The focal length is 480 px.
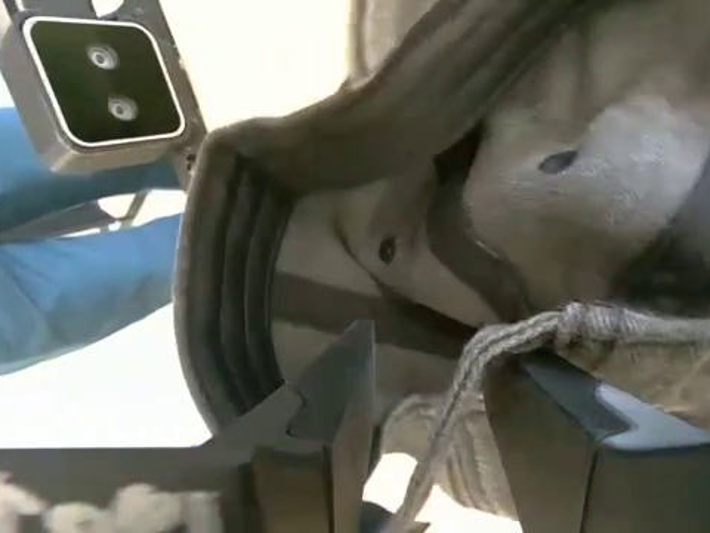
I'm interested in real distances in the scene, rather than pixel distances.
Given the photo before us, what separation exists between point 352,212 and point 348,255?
0.043 feet

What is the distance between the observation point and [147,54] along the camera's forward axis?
178 mm

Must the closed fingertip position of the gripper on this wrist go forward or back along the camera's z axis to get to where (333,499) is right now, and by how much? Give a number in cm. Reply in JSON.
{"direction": "back", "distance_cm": 5.0}

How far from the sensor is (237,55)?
0.17 metres

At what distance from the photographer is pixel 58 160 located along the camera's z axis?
0.16 metres

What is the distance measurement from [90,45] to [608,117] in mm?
162

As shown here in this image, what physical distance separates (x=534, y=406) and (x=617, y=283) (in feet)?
0.19

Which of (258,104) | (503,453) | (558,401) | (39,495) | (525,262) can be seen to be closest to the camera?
(39,495)

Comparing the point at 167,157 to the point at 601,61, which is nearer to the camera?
the point at 601,61

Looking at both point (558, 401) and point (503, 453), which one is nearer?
point (558, 401)

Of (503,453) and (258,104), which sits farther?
(258,104)

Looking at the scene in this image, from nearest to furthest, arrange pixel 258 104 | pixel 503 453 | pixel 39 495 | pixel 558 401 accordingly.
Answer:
pixel 39 495, pixel 558 401, pixel 503 453, pixel 258 104

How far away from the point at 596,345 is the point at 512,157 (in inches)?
2.17

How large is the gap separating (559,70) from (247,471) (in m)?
0.12

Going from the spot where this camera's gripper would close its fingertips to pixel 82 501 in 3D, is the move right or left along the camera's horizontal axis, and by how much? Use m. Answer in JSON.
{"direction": "left", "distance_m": 0.038}

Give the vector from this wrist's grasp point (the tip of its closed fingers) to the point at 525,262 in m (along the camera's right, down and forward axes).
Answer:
(0.027, -0.020, 0.018)

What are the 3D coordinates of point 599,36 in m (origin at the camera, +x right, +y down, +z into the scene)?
(0.057, -0.054, 0.108)

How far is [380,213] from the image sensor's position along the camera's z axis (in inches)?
5.60

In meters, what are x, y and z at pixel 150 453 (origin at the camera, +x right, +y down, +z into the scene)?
(-0.014, 0.013, 0.035)

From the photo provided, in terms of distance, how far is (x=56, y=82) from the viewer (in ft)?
0.52

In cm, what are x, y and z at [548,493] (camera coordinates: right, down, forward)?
(3.0, 3.5, 7.1)

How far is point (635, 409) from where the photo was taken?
0.208 feet

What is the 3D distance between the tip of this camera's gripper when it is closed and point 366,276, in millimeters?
45

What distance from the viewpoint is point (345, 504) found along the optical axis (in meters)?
0.07

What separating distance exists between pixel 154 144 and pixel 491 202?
0.12m

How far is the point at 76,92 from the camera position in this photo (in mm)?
161

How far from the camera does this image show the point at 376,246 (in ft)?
0.48
